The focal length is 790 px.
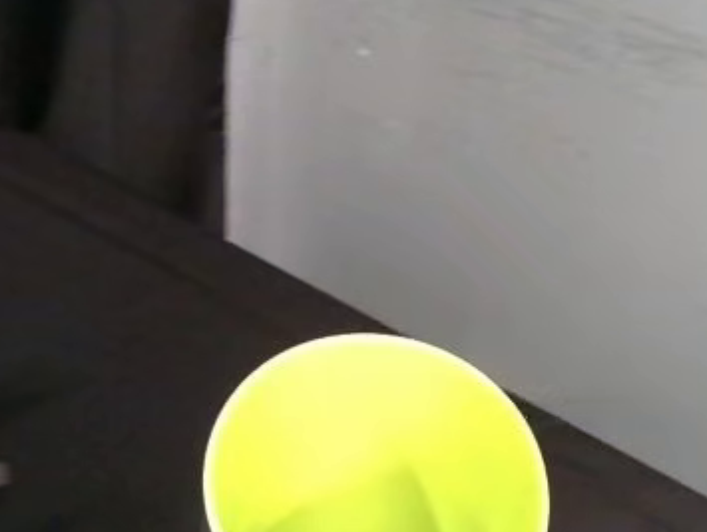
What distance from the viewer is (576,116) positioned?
67.3 cm

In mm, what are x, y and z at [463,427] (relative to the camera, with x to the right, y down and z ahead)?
(22, 33, 160)

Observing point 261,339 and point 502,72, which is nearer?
point 261,339

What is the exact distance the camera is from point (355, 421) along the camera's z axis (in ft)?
0.544

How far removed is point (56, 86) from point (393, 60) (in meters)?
0.345

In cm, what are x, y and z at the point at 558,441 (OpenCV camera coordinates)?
(11.5, 9.9, 44.6)

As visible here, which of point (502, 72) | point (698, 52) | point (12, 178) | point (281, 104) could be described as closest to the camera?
point (698, 52)

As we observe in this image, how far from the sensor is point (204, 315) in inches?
20.36

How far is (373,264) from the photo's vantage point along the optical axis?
2.923ft

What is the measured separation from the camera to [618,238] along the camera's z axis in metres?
0.691

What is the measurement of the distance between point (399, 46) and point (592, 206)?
0.238 metres

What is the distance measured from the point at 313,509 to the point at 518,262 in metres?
0.615

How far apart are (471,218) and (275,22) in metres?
0.303

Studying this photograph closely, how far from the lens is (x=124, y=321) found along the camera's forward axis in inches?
19.78

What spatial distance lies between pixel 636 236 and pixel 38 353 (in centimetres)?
48.7

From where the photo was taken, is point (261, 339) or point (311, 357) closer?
point (311, 357)

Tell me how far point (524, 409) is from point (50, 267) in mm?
335

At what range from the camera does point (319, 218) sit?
92.3 cm

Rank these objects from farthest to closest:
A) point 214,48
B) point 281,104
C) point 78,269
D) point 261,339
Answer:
point 281,104 > point 214,48 > point 78,269 > point 261,339

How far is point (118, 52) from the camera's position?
0.790m

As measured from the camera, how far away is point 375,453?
17.0 centimetres

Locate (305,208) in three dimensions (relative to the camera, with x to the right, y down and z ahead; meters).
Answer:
(-0.058, -0.068, 0.930)

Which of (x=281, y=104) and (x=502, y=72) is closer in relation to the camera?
(x=502, y=72)
